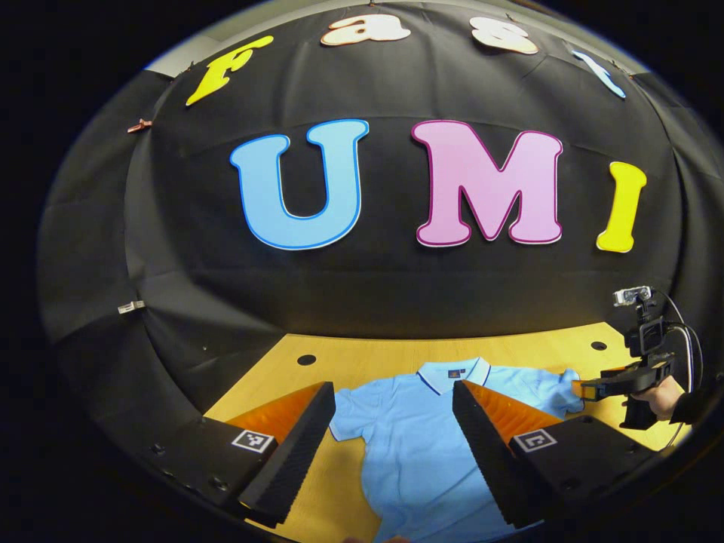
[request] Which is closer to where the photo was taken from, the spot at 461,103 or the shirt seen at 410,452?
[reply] the shirt seen at 410,452
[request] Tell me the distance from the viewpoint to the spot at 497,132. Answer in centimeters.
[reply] 36.8 centimeters
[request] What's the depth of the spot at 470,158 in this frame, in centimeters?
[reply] 40.0 centimeters
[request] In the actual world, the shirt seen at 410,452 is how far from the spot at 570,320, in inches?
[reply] 24.1 inches
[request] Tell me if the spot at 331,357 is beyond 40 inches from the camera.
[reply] no
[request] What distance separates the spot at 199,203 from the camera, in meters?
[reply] 0.522 meters
